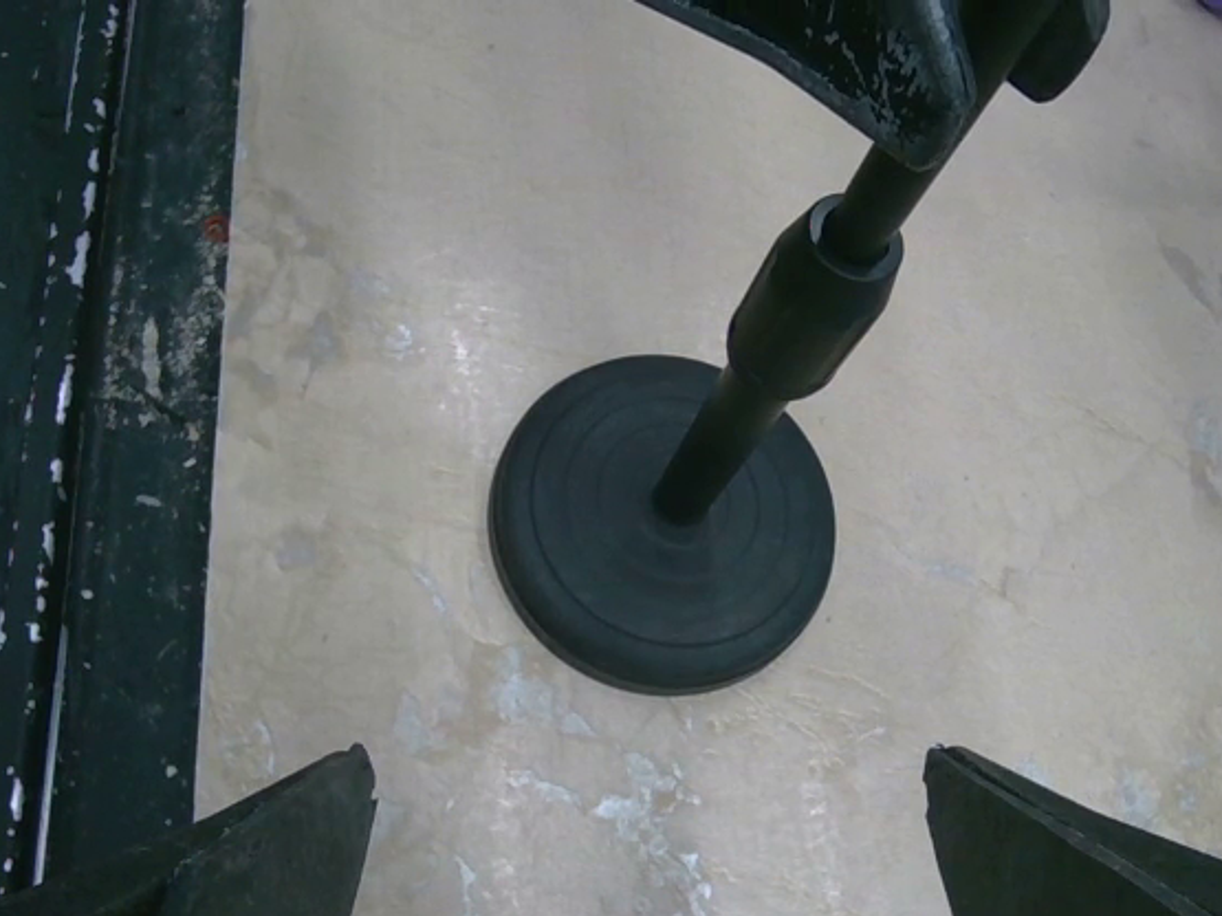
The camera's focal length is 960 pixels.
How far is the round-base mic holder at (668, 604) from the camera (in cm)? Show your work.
Actual size ≈ 10.7 cm
Opposite edges: (516, 431), (805, 626)
Size in the image = √((805 − 516)² + (626 − 431)²) = 349 px
Distance = focal length × actual size / size in the image = 960 × 10.7 / 349 = 29.4 cm
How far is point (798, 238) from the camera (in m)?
0.170
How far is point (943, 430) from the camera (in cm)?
34.4
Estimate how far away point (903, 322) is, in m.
0.355
